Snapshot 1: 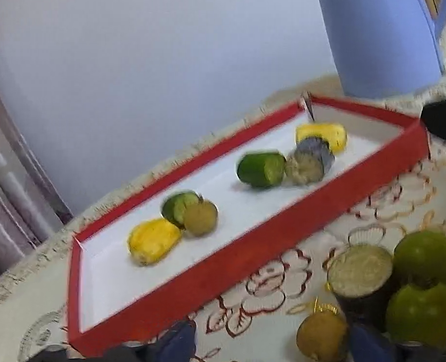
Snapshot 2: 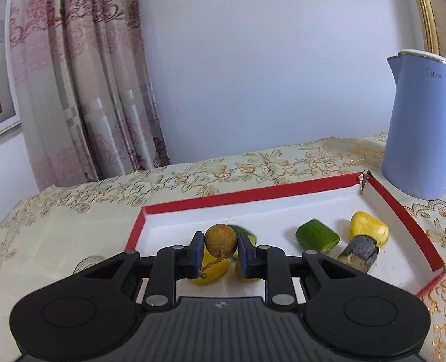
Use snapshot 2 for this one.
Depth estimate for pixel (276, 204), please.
around 26.7 centimeters

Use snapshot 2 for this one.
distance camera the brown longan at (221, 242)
around 12.3 centimeters

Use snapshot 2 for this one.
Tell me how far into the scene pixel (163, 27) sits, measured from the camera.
around 83.8 centimeters

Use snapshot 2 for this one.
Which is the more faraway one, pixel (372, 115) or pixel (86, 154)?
pixel (372, 115)

